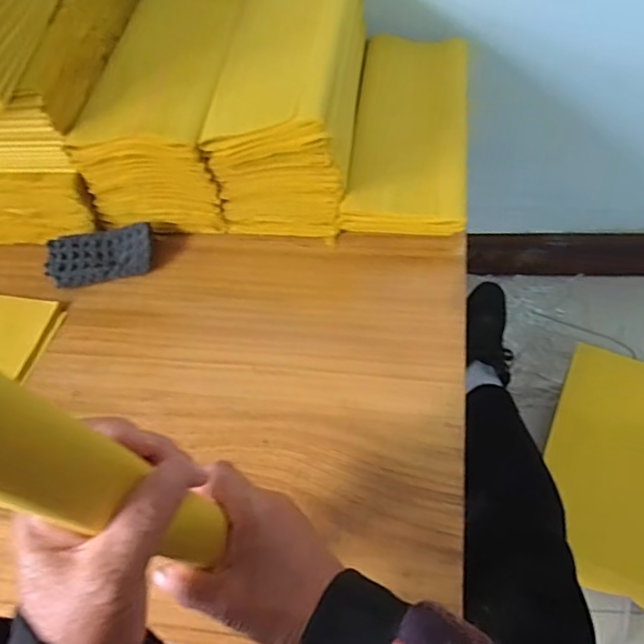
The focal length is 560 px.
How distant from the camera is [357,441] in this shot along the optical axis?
1.494 feet

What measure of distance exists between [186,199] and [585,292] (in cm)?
82.8

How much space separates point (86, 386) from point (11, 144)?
0.240m

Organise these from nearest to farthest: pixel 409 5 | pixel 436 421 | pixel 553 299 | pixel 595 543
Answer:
pixel 436 421 < pixel 409 5 < pixel 595 543 < pixel 553 299

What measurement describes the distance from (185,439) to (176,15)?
0.468 m

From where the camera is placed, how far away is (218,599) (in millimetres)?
302

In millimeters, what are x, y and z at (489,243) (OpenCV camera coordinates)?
(332, -156, 1096)

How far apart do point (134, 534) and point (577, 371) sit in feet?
2.541

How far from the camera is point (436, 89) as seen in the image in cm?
64.1

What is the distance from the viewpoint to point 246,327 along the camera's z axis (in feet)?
1.740

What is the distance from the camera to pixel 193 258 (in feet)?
1.896

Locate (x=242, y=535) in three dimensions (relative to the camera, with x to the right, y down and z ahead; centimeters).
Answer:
(-4.4, 11.8, 31.3)

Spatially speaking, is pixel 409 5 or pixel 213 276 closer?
pixel 213 276

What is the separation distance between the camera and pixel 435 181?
560mm

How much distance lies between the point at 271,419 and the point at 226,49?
380 mm

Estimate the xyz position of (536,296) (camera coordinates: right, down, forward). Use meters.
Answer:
(0.409, -0.050, 1.060)

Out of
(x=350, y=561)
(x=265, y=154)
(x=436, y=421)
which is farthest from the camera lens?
(x=265, y=154)

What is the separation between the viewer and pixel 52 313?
1.812 ft

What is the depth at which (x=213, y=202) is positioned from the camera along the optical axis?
0.558 metres

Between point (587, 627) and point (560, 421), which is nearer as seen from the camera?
point (587, 627)

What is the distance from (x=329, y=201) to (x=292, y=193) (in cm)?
3.7

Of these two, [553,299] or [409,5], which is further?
[553,299]

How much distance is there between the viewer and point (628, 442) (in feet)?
2.637
